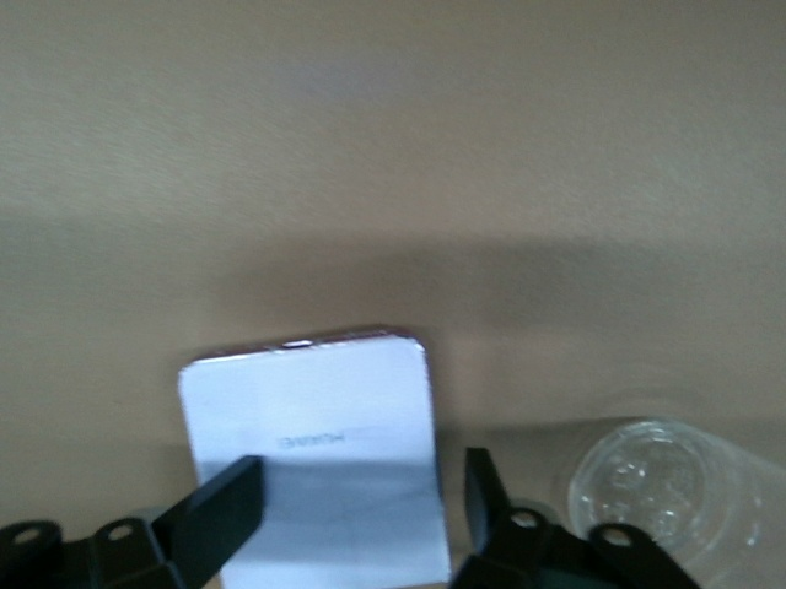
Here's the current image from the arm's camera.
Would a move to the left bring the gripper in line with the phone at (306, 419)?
Yes

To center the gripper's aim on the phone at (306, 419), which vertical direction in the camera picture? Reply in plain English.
Move up in the image.

